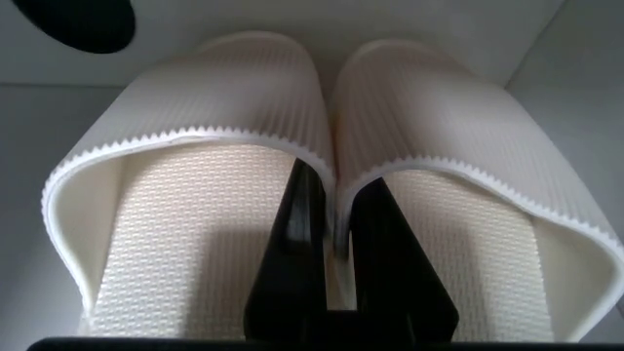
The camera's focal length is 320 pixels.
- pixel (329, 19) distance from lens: 190 mm
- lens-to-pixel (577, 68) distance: 169 mm
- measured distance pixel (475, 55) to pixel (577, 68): 57 mm
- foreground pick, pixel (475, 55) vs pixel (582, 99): Pixel (582, 99)
